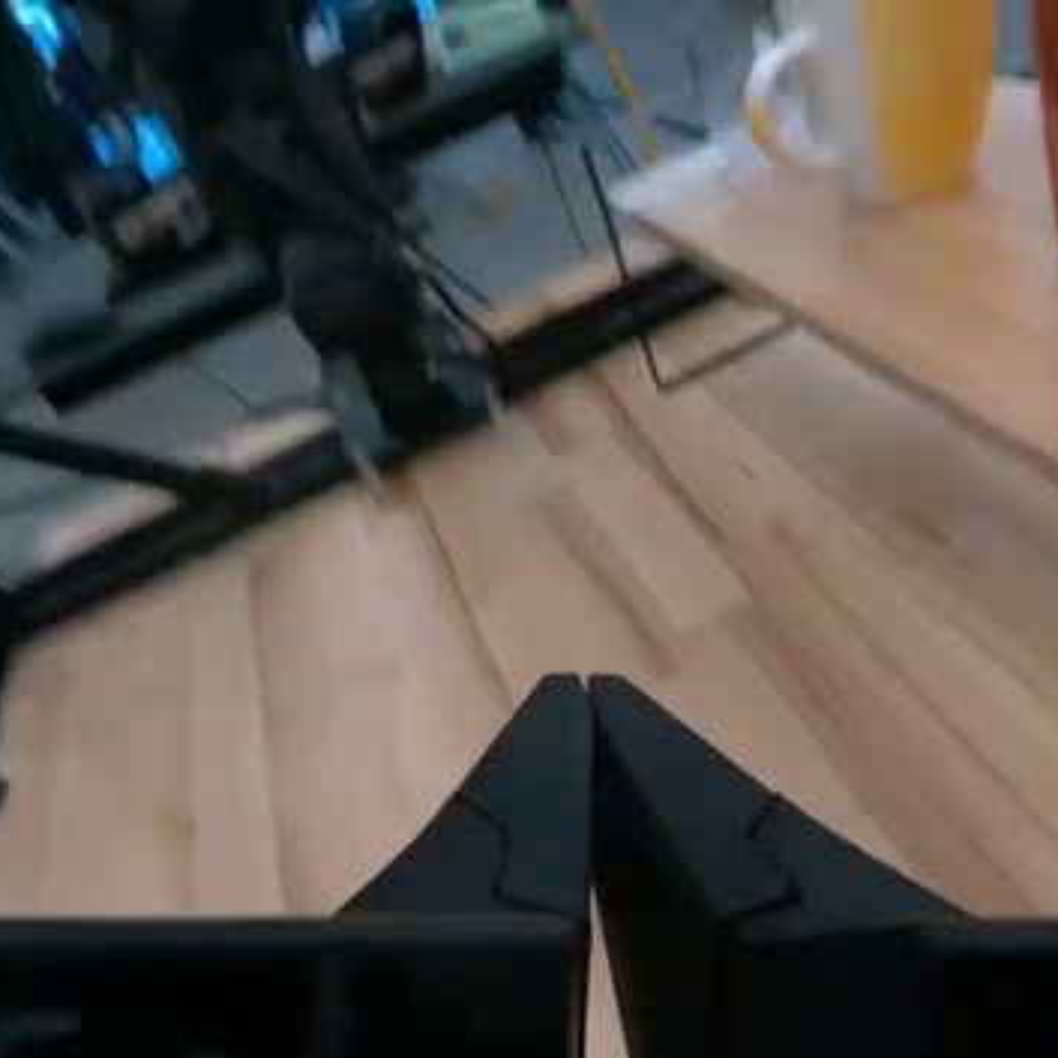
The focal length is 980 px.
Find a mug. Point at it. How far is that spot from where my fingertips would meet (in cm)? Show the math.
Where the fingertips would meet: pixel (601, 712), depth: about 10.9 cm
Mug: pixel (888, 61), depth: about 40.0 cm
Forward = object depth - fingertip depth = 40.0 - 10.9 = 29.1 cm
Right of the fingertips: about 14.7 cm
Down from the fingertips: about -21.8 cm
Straight-line distance = sqrt(forward^2 + right^2 + down^2) = sqrt(29.1^2 + 14.7^2 + (-21.8)^2) = 39.2 cm
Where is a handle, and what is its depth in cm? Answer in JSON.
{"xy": [816, 154], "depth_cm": 43.8}
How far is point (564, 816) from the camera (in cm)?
7.2
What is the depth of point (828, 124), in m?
0.428
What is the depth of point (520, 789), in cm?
7.7
